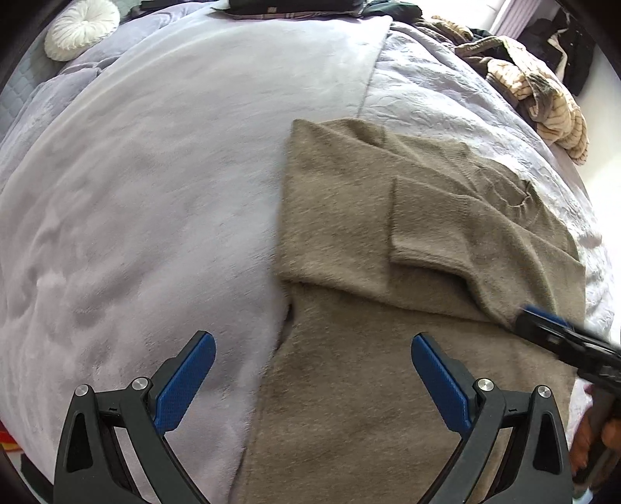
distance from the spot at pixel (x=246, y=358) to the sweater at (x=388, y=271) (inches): 4.7
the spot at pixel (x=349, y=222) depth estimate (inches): 6.9
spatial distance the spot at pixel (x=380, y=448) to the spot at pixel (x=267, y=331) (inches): 4.7
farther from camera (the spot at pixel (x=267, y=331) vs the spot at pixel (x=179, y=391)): spot at pixel (x=267, y=331)
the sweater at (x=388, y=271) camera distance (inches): 6.8
